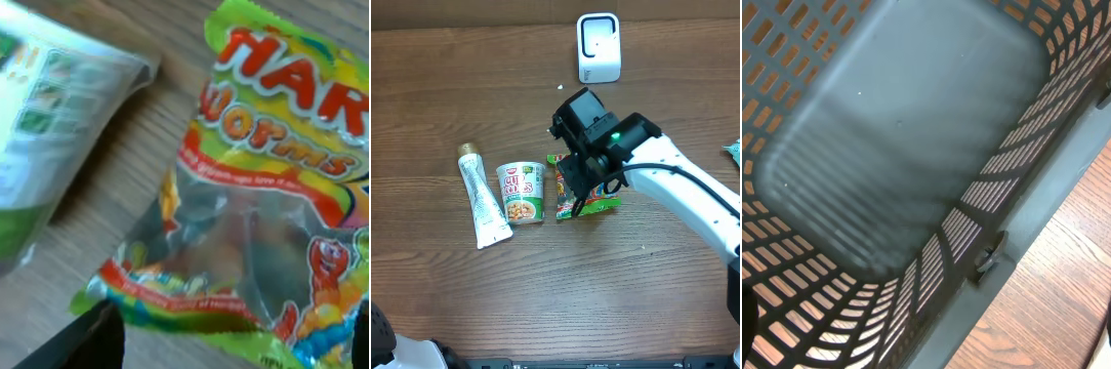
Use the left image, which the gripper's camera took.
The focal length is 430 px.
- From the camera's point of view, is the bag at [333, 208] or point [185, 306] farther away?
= point [185, 306]
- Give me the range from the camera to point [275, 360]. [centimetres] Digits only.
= 17.1
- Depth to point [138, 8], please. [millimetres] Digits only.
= 196
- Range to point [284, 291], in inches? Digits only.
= 6.4
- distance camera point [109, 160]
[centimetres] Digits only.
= 20.8
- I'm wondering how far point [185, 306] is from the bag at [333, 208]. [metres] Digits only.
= 0.071
